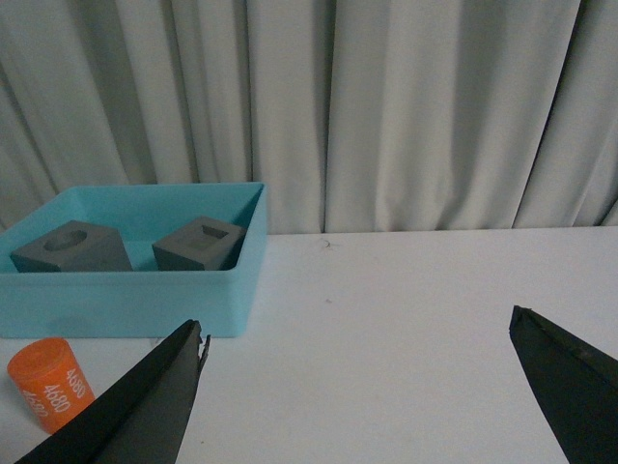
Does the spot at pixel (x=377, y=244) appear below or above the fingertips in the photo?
above
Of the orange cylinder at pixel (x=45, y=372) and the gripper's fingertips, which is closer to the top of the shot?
the gripper's fingertips
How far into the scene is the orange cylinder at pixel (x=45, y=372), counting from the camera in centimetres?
~31.5 centimetres
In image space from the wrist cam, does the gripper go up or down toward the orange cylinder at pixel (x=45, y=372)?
down
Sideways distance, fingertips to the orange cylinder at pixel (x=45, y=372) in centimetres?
22.7 centimetres to the left
